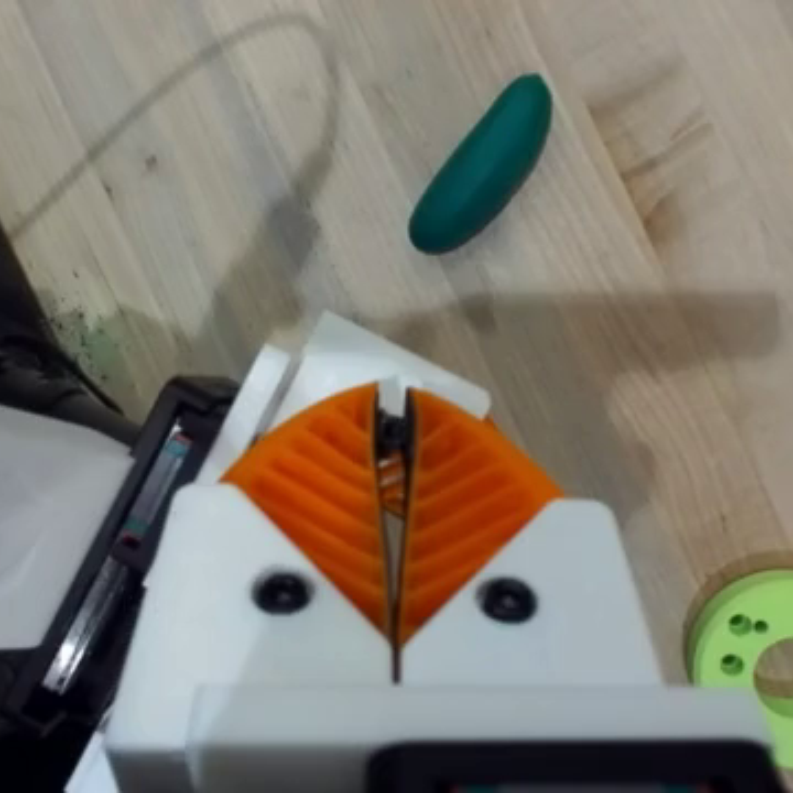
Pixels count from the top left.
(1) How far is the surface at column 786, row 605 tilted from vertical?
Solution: Approximately 88 deg
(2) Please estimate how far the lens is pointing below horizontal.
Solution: Approximately 81 deg
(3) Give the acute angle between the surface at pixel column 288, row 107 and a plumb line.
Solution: Approximately 90 deg
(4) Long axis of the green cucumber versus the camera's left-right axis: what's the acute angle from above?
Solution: Approximately 51 deg
